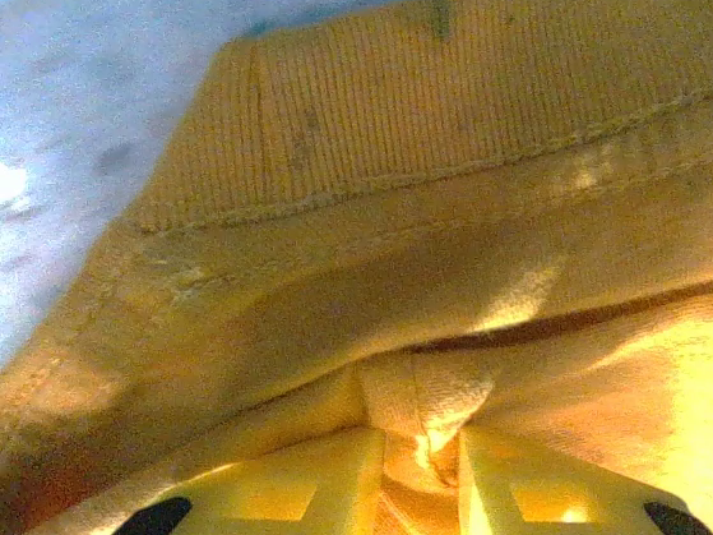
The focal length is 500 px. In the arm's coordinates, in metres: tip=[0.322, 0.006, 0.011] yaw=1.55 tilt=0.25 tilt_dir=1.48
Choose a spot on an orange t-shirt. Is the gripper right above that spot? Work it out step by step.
Orange t-shirt: at (427, 388)
Going straight down, the gripper lands at: (414, 448)
Gap right in the picture ≈ 0.001 m
Gap up in the picture ≈ 0.017 m
Picture right, in the arm's axes = (cos(yaw), sin(yaw)) = (cos(1.55), sin(1.55)) = (0.021, 1.000)
Picture up, in the arm's axes = (-sin(yaw), cos(yaw)) = (-1.000, 0.021)
Move = gap right · picture right + gap up · picture up = 0.001 · (0.021, 1.000) + 0.017 · (-1.000, 0.021) = (-0.017, 0.001) m
New position = tip + move = (0.322, 0.006) + (-0.017, 0.001) = (0.305, 0.007) m
Distance to move = √((-0.017)² + 0.001²) = 0.017 m
Lined up (within 0.02 m)? 0.017 < 0.02, so yes
